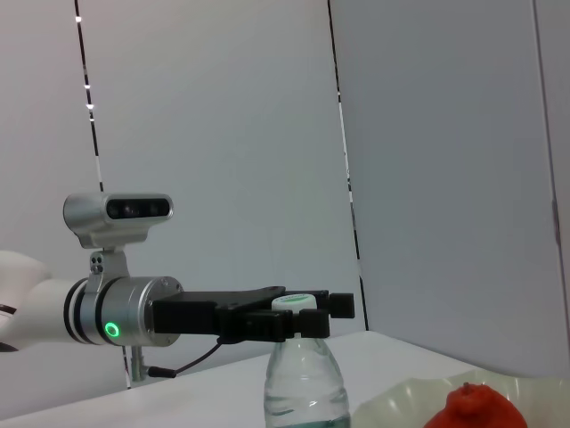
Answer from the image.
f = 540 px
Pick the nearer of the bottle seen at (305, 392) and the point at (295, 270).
the bottle seen at (305, 392)
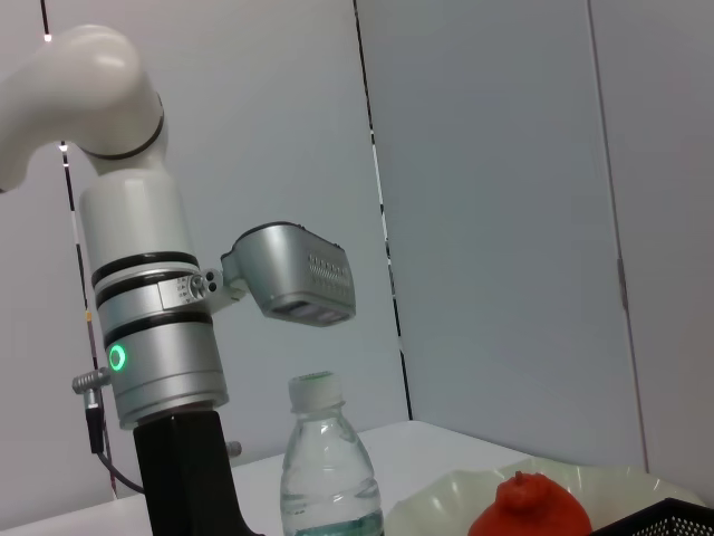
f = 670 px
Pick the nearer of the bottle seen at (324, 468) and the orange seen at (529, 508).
the bottle
